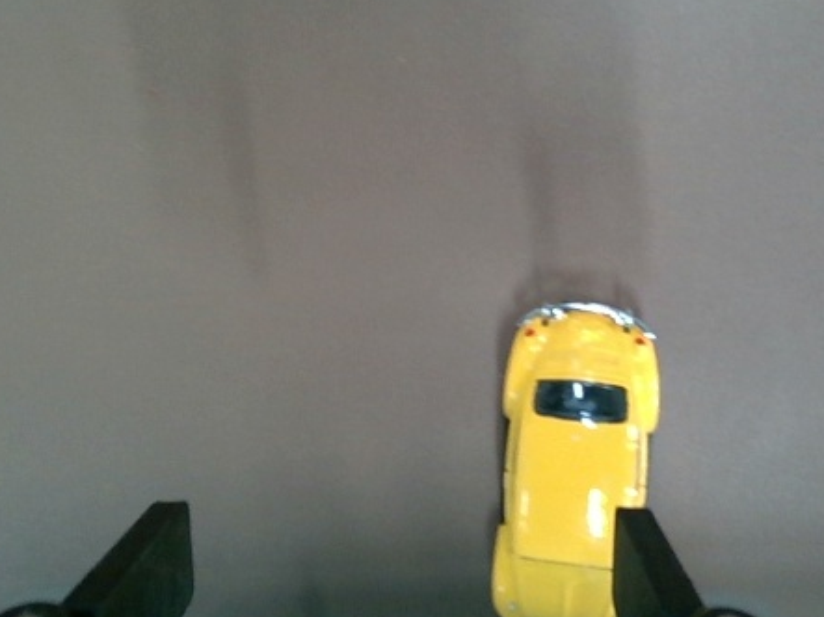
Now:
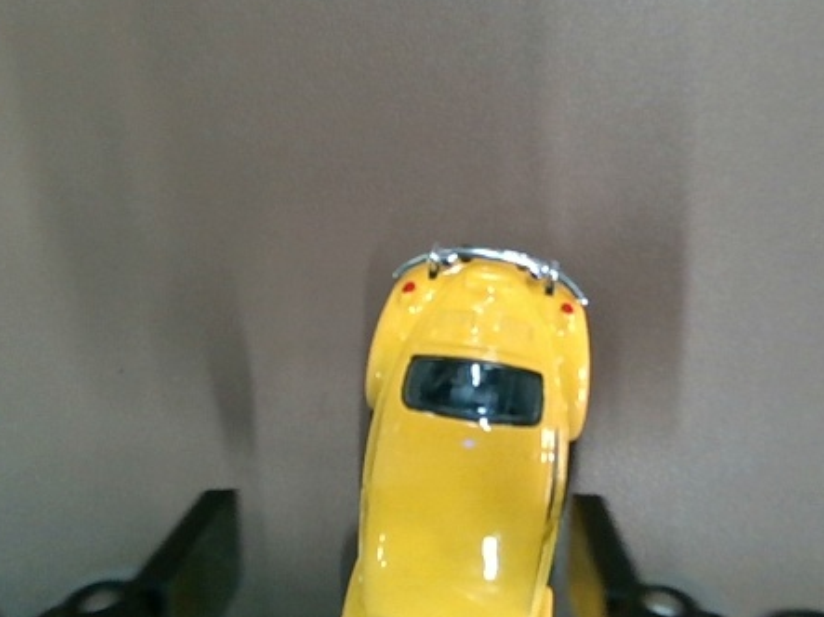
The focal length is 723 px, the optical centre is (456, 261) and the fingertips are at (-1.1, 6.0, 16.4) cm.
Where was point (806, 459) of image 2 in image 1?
out of view
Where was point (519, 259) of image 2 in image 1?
[604, 309]
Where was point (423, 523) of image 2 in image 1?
[548, 494]
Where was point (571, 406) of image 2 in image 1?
[648, 408]
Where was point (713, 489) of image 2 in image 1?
[756, 465]
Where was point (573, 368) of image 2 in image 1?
[647, 382]
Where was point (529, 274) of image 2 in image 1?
[611, 319]
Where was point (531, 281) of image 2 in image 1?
[613, 324]
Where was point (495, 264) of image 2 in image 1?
[587, 314]
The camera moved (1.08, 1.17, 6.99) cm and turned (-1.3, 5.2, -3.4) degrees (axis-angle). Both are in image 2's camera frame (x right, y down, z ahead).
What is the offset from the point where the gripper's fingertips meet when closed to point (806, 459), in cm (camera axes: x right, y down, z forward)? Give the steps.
Same point in image 1: out of view, so can't triangulate
Depth by eye ≈ 16.0 cm
Right of the camera = (x - centre x) * depth / focal length = (806 - 456) * 16.0 / 723 = 7.7 cm
Down from the camera = (y - centre y) * depth / focal length = (459 - 261) * 16.0 / 723 = 4.4 cm
From the fingertips = (right, down, depth) - fingertips = (7.7, 4.4, 16.0) - (-1.1, 6.0, 16.4) = (8.8, -1.6, -0.4) cm
Between the fingers? no
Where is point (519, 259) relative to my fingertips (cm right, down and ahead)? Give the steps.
Same point in image 1: (604, 309)
Lens distortion: small
Corrected for the turn = (604, 309) rotated by (1.3, -5.2, 3.4) degrees = (534, 299)
Disparity in y = 299 - 259 = 40 px
Pixels from centre = 299 - 261 = 38 px
Depth = (focal length * move down - pixels from centre * move ahead) / disparity = (723 * 1.17 - 38 * 6.99) / 40 = (845.91 - 265.62) / 40 = 580.29 / 40 = 14.5 cm
Right of the camera = (x - centre x) * depth / focal length = (519 - 456) * 14.5 / 723 = 1.3 cm
Down from the camera = (y - centre y) * depth / focal length = (259 - 261) * 14.5 / 723 = 0.0 cm
From the fingertips = (right, down, depth) - fingertips = (1.3, 0.0, 14.5) - (-1.1, 6.0, 16.4) = (2.4, -6.0, -1.9) cm
Between the fingers? no
